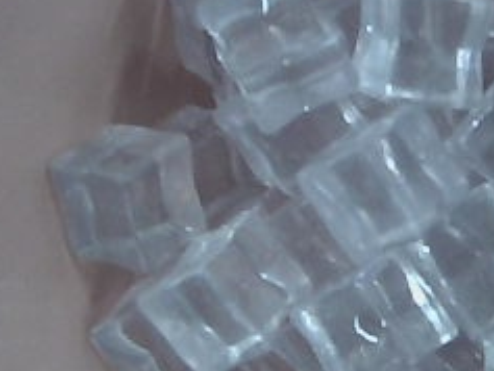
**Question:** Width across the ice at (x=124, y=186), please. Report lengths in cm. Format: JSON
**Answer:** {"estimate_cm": 2.6}

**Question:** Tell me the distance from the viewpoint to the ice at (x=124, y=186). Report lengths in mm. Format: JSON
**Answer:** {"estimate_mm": 190}

